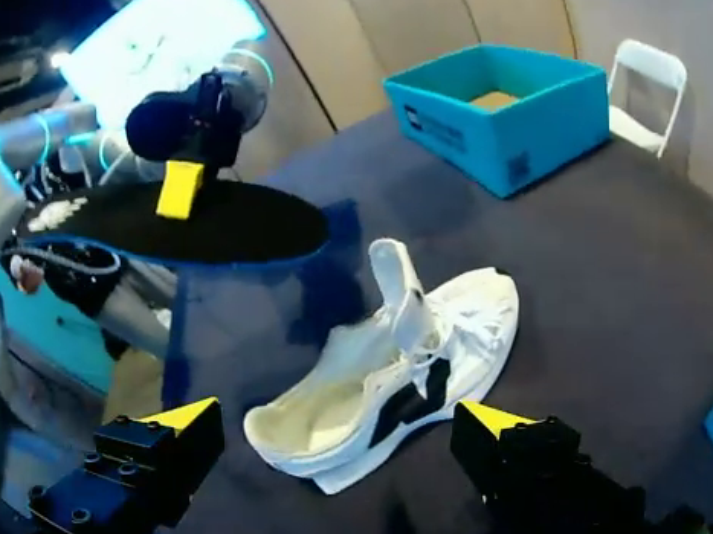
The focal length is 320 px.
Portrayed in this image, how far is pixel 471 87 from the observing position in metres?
0.679

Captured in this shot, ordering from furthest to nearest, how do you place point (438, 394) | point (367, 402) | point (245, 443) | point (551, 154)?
1. point (551, 154)
2. point (245, 443)
3. point (438, 394)
4. point (367, 402)

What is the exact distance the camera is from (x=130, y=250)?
0.147m

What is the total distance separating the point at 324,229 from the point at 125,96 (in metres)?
1.848

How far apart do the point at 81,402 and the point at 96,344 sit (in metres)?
0.557

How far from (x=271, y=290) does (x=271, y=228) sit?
1.116ft

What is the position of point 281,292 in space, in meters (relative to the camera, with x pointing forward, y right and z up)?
(0.505, -0.120, -0.040)

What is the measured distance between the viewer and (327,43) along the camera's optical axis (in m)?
1.605

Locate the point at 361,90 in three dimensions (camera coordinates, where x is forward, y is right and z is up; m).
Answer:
(1.872, 0.044, 1.149)

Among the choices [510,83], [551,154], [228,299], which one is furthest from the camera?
[510,83]

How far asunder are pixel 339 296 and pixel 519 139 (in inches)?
13.48

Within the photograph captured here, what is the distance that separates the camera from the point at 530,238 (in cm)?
37.9

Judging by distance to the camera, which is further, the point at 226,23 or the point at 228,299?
the point at 226,23

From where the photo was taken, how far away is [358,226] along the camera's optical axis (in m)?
0.538

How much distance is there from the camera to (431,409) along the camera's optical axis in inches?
10.01

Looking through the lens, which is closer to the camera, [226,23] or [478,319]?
[478,319]

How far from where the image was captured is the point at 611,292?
0.282 meters

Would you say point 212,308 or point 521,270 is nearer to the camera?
point 521,270

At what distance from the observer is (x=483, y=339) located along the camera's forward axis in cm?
25.4

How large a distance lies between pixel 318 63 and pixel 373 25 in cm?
53.9

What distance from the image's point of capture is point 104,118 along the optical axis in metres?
1.251

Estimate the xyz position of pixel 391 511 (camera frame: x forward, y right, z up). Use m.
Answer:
(0.232, 0.036, -0.224)

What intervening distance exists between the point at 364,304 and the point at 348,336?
0.162m
